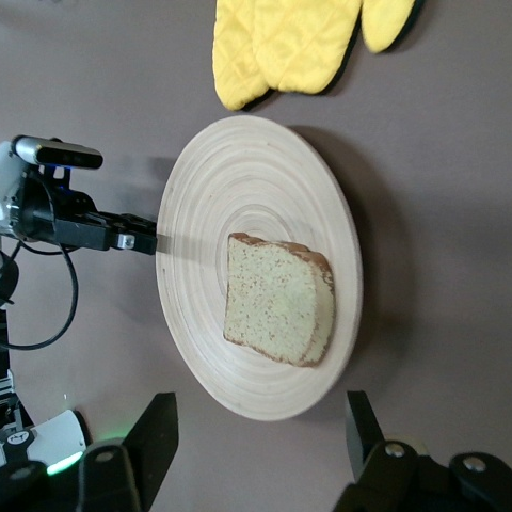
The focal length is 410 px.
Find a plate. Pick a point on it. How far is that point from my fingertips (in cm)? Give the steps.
Where the fingertips would meet: pixel (260, 407), depth ~ 16.4 cm
Plate: pixel (248, 176), depth ~ 41.9 cm
Ahead = object depth - fingertip depth = 41.9 - 16.4 = 25.5 cm
Right of the fingertips ~ -2.9 cm
Down from the fingertips ~ -14.2 cm
Total distance = sqrt(ahead**2 + right**2 + down**2) = sqrt(25.5**2 + (-2.9)**2 + (-14.2)**2) = 29.3 cm
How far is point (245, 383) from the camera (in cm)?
43.8
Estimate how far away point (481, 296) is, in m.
0.290
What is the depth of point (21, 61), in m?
0.986
